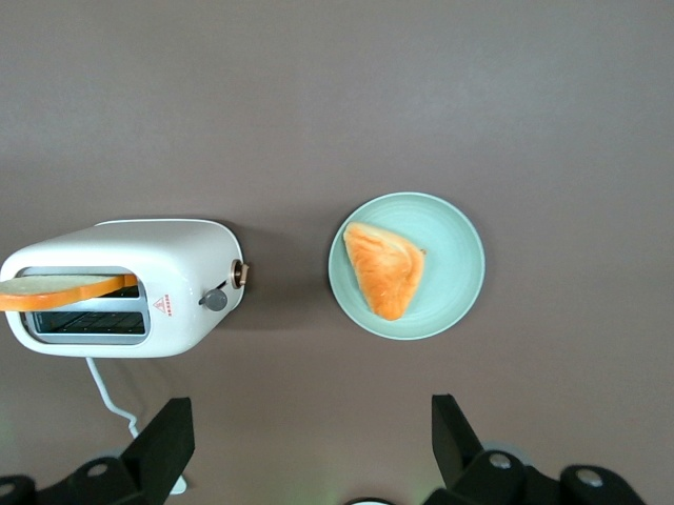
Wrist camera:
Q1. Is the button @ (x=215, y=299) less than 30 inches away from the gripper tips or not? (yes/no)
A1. yes

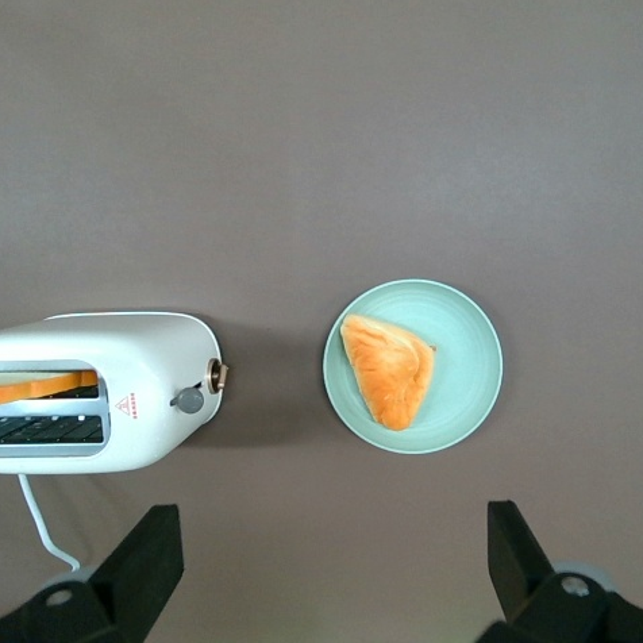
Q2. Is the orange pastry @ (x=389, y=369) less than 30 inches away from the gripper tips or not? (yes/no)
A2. yes

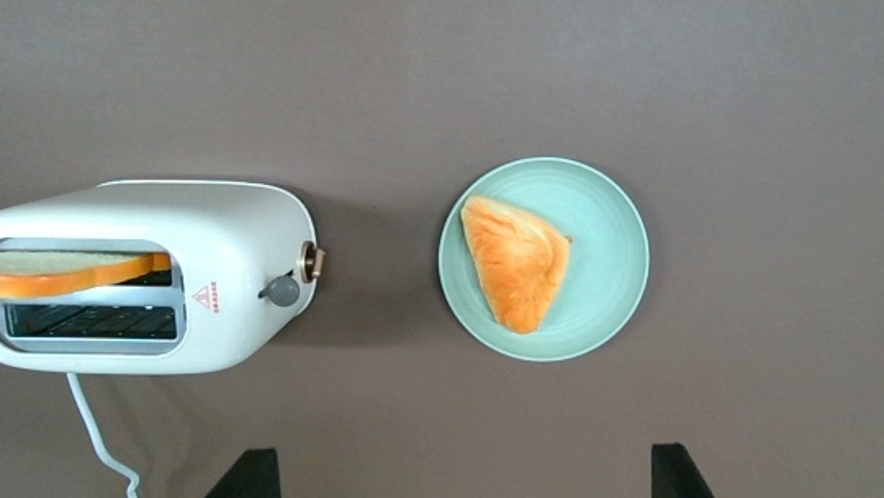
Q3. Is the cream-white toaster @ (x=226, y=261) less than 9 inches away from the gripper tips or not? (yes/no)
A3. no

